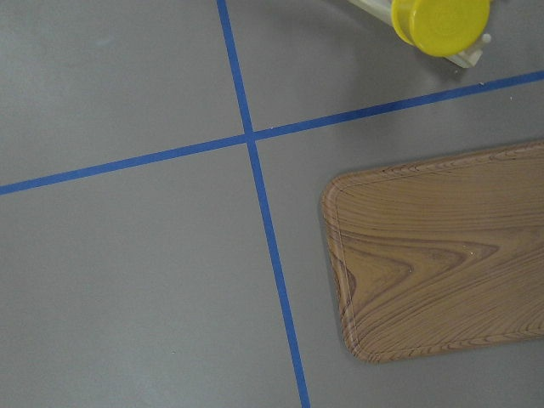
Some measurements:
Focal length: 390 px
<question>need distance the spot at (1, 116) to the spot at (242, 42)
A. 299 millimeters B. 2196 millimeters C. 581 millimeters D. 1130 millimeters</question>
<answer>A. 299 millimeters</answer>
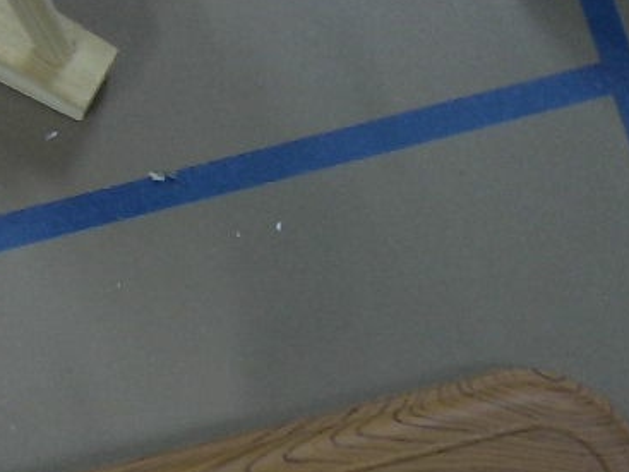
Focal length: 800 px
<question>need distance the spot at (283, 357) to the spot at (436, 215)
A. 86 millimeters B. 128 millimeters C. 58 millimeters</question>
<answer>C. 58 millimeters</answer>
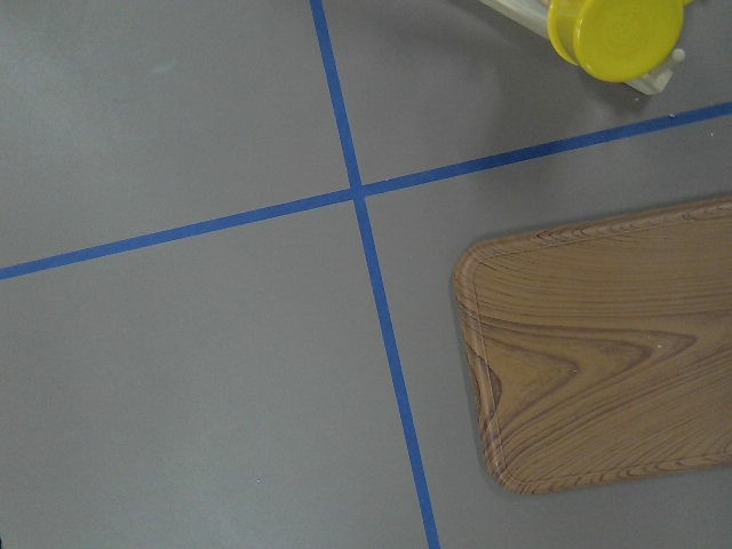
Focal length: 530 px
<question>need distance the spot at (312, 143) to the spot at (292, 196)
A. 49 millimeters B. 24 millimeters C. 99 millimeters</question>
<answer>A. 49 millimeters</answer>
